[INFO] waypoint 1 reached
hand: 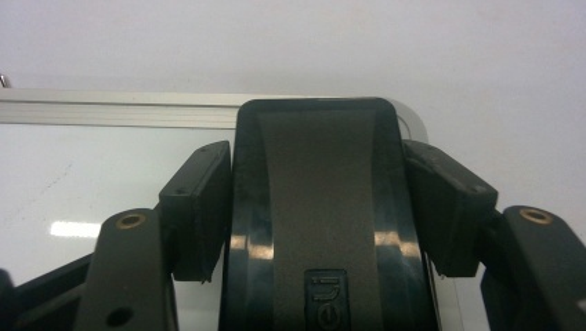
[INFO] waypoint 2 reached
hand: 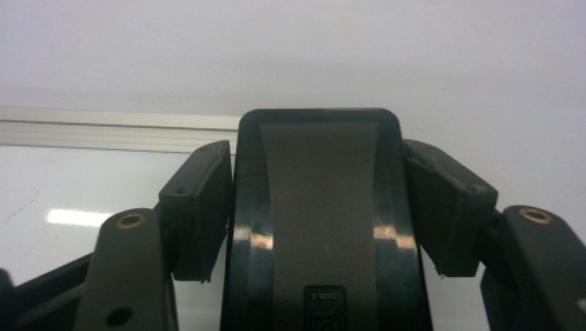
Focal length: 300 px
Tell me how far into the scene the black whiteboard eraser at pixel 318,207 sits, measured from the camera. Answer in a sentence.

The camera is 0.079 meters from the black whiteboard eraser at pixel 318,207.

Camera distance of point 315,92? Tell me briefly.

Looks like 0.145 meters.

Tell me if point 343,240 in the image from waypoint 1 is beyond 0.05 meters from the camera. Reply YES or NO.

YES.

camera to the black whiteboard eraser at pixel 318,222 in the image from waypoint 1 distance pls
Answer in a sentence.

The camera is 0.076 meters from the black whiteboard eraser at pixel 318,222 in the image from waypoint 1.

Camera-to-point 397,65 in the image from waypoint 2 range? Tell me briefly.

Roughly 0.154 meters.

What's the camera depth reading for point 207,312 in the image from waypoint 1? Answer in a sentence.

Its depth is about 0.094 meters.

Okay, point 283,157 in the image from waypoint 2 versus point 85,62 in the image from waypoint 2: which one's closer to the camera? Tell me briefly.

point 283,157 in the image from waypoint 2

